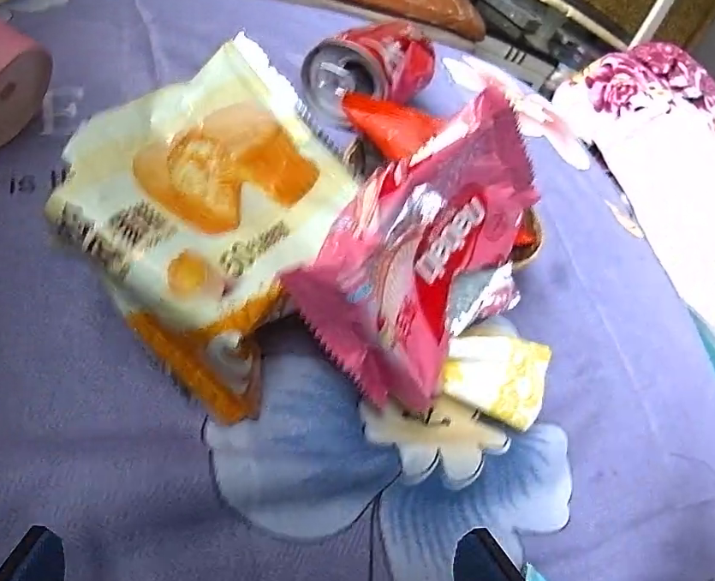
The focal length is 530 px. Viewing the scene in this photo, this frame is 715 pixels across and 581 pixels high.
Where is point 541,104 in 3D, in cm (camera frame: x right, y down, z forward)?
(19.6, -19.8, 50.4)

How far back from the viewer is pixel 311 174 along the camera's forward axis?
18.6 centimetres

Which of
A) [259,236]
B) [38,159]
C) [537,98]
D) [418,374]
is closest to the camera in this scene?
[259,236]

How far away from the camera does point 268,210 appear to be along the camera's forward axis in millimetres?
172

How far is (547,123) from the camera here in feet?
1.51

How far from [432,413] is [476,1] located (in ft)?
6.25

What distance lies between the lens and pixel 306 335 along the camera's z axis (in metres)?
0.20

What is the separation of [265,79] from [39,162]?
0.360ft

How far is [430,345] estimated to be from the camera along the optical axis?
192 millimetres

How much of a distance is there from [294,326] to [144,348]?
58 millimetres

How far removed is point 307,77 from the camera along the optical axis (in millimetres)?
299

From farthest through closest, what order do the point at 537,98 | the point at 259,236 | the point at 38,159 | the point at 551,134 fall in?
1. the point at 537,98
2. the point at 551,134
3. the point at 38,159
4. the point at 259,236

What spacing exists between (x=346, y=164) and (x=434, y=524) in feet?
0.45

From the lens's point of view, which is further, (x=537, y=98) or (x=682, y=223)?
(x=682, y=223)

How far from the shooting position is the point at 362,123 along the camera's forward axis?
9.67 inches

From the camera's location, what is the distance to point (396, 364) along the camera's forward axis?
0.561ft

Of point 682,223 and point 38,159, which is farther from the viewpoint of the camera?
point 682,223

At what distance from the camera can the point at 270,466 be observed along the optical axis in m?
0.16

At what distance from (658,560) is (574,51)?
1799mm

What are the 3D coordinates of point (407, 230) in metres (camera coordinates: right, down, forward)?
(0.017, -0.020, 0.177)

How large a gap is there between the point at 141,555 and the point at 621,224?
17.09 inches

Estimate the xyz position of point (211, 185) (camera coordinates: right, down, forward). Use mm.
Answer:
(-46, -36, 166)

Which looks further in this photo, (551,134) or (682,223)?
(682,223)
